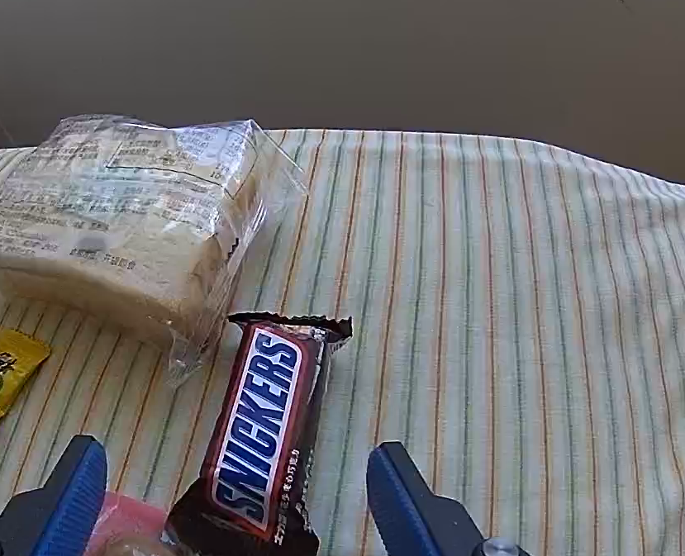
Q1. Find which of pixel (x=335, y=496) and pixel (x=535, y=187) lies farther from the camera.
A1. Pixel (x=535, y=187)

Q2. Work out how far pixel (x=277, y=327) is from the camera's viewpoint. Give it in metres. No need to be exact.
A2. Around 0.15 m

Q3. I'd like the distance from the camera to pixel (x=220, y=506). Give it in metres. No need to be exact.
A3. Around 0.12 m

